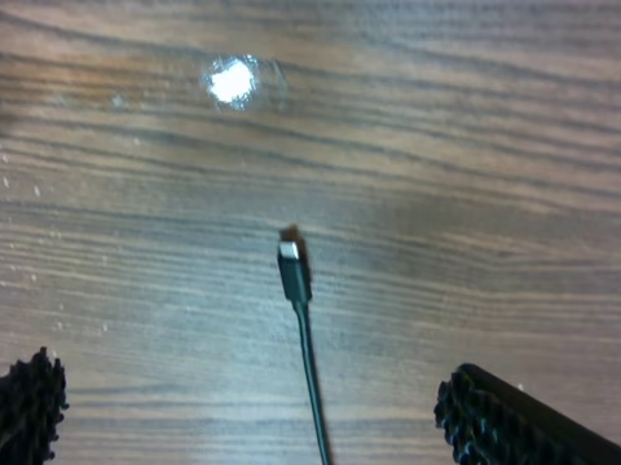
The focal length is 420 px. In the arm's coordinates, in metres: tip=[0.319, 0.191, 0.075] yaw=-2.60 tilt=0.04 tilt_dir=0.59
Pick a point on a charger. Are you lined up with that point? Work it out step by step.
Charger: at (295, 274)
Going straight down, the gripper lands at: (273, 231)
Error right in the image ≈ 0.010 m
Error up in the image ≈ -0.015 m
Image right, in the arm's axes = (cos(yaw), sin(yaw)) = (cos(-2.60), sin(-2.60)) = (-0.857, -0.516)
Image up, in the arm's axes = (-sin(yaw), cos(yaw)) = (0.516, -0.857)
Move = error right · image right + error up · image up = 0.010 · (-0.857, -0.516) + (-0.015) · (0.516, -0.857) = (-0.016, 0.008) m
Target = tip + move = (0.319, 0.191) + (-0.016, 0.008) = (0.303, 0.199) m
Distance to move = √((-0.016)² + 0.008²) = 0.018 m
Lined up (within 0.02 m)? 0.018 < 0.02, so yes
